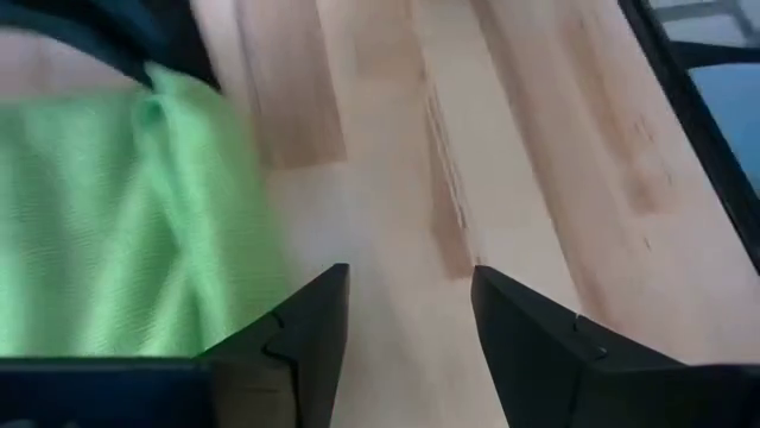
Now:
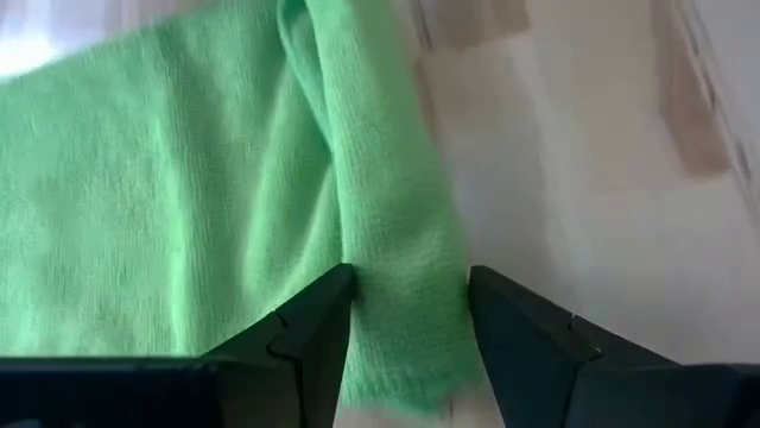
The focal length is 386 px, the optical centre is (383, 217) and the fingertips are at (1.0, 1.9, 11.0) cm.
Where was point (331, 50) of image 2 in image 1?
[197, 156]
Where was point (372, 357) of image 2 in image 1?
out of view
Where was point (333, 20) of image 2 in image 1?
[197, 131]
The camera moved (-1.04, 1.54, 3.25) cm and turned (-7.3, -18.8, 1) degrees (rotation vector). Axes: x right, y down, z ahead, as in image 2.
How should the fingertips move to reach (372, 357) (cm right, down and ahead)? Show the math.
Match in image 1: out of view, so can't triangulate
Depth ≈ 10.5 cm
Right of the camera = (x - centre x) · depth / focal length = (372 - 383) · 10.5 / 386 = -0.3 cm
Down from the camera = (y - centre y) · depth / focal length = (357 - 217) · 10.5 / 386 = 3.8 cm
Offset = (right, down, depth) - fingertips = (-0.3, 3.8, 10.5) - (1.0, 1.9, 11.0) = (-1.3, 1.9, -0.5) cm
If I closed now, would that point be between the fingertips? maybe
